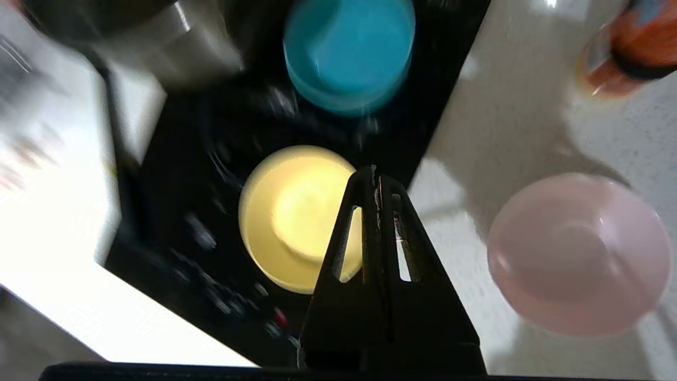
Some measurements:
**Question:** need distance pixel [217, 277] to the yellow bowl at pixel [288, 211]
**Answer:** 11.1 cm.

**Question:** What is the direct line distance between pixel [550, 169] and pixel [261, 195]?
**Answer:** 26.7 cm.

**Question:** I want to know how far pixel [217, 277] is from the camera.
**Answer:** 37.0 cm.

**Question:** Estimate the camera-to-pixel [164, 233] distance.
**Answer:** 38.7 cm.

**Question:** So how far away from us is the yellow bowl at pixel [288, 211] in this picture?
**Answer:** 34.4 cm.

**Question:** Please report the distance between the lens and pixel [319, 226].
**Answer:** 34.4 cm.

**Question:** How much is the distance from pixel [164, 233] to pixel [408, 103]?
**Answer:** 30.3 cm.

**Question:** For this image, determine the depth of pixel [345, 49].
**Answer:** 34.2 cm.

